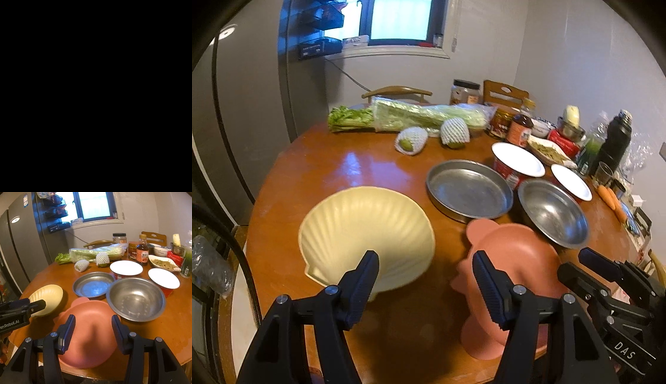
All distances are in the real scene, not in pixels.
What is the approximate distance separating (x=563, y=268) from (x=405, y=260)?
15.4 cm

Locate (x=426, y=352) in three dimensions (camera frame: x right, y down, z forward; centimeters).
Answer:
(0.0, 13.5, 12.8)

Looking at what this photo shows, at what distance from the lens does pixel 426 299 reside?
168 mm

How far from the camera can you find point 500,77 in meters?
1.175

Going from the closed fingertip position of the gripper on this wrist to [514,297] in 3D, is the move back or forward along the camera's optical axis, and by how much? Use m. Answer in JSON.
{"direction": "back", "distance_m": 0.062}

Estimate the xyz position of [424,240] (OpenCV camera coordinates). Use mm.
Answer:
(-4, 37, 198)

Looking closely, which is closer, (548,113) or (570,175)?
(570,175)

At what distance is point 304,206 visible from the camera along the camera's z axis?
0.230 meters

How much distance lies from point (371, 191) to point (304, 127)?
0.902 metres

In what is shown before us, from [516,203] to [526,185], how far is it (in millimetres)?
41

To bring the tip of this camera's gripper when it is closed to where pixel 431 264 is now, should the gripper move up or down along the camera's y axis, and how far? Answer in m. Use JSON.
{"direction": "down", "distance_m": 0.031}

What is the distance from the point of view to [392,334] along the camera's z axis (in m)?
0.138

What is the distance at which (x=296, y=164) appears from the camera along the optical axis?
30.2 centimetres

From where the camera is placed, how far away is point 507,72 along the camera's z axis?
44.88 inches

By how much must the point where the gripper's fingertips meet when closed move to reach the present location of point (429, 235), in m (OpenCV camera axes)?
(0.002, -0.002, 0.066)

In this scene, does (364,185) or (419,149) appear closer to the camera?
(364,185)

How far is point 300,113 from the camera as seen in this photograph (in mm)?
692

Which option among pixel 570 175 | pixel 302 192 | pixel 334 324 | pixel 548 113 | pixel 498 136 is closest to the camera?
pixel 334 324

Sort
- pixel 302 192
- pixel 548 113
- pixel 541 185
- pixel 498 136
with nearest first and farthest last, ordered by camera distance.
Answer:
pixel 302 192, pixel 541 185, pixel 498 136, pixel 548 113

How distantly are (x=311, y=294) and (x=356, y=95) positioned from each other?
1398mm

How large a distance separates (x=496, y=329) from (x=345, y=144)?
0.426 m

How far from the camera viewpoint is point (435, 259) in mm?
202

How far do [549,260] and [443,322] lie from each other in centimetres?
15.0

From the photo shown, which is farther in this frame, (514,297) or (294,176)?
(294,176)

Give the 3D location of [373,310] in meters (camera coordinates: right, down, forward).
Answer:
(-0.053, 0.103, 0.152)

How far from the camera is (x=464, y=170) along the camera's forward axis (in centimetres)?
32.4

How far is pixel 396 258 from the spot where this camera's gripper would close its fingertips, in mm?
72
